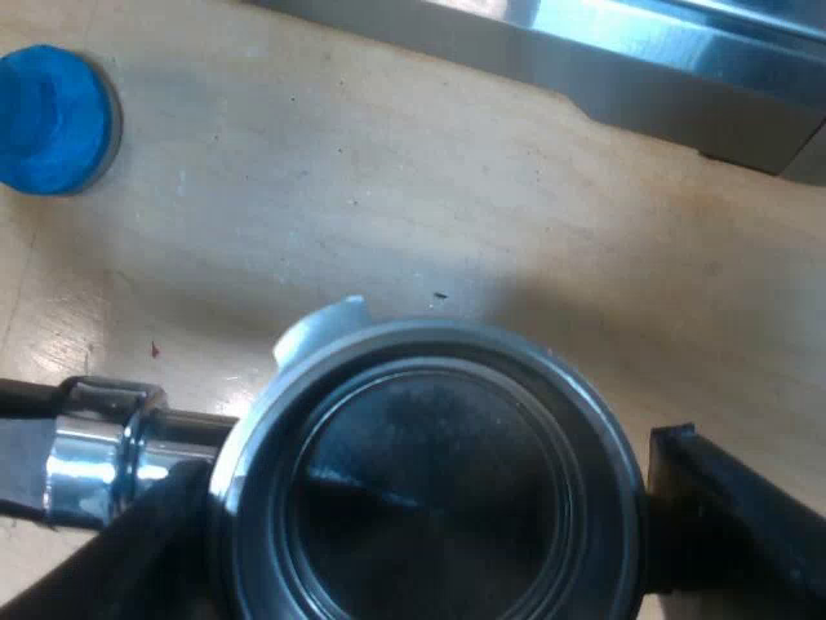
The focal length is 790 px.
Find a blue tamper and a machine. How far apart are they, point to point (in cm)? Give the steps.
Blue tamper: pixel (52, 119), depth: about 25.6 cm
Machine: pixel (620, 58), depth: about 20.3 cm
Gap across the image: about 17.0 cm
Depth gap = 25.6 - 20.3 = 5.3 cm
Straight-line distance = sqrt(gap across the image^2 + depth gap^2) = sqrt(17.0^2 + 5.3^2) = 17.8 cm
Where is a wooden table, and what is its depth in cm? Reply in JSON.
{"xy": [387, 193], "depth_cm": 26.3}
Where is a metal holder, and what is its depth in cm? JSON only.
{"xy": [440, 517], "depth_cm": 11.7}
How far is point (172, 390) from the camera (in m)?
0.274
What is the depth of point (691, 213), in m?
0.247
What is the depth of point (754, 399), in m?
0.244
